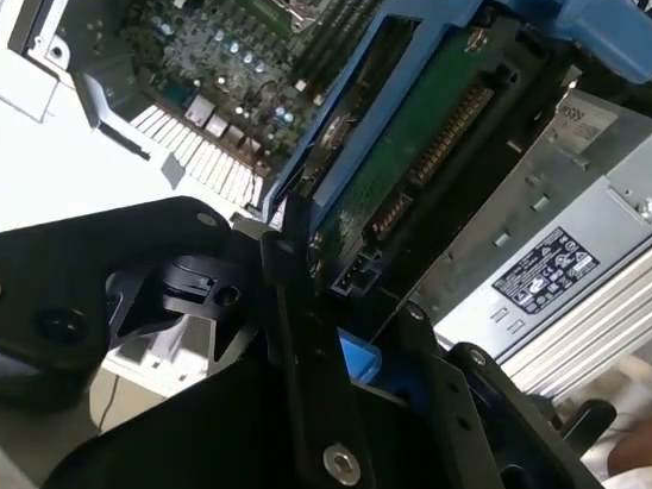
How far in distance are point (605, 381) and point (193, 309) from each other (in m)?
0.960

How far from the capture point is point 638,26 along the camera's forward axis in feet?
0.305

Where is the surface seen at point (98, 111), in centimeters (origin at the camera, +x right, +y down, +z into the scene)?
(-14.8, -8.6, 30.2)

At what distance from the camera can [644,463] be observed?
741mm

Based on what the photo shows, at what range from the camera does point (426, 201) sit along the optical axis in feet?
0.379

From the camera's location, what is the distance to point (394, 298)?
12.3 cm

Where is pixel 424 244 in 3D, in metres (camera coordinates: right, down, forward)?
(0.024, 0.000, 0.118)

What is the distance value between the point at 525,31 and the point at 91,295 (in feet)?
0.331

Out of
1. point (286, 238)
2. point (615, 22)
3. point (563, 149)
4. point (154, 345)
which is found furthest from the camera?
point (154, 345)

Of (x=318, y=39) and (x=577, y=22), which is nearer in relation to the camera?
(x=577, y=22)

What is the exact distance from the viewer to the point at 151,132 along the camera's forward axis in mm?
351

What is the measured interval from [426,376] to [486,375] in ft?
0.080

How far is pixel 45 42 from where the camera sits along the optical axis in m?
0.272

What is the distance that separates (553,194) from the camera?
1.147 feet

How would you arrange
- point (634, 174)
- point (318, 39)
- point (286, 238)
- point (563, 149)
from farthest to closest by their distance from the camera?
point (318, 39), point (563, 149), point (634, 174), point (286, 238)

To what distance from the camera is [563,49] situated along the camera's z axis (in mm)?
102

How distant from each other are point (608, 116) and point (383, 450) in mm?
359

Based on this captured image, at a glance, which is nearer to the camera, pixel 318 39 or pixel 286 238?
pixel 286 238

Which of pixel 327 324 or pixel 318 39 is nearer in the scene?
pixel 327 324

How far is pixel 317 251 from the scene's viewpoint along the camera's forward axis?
14.3 centimetres

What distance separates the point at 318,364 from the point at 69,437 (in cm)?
4.0

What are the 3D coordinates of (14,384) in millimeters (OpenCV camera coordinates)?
(-42, 19, 62)

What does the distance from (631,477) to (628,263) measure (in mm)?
528
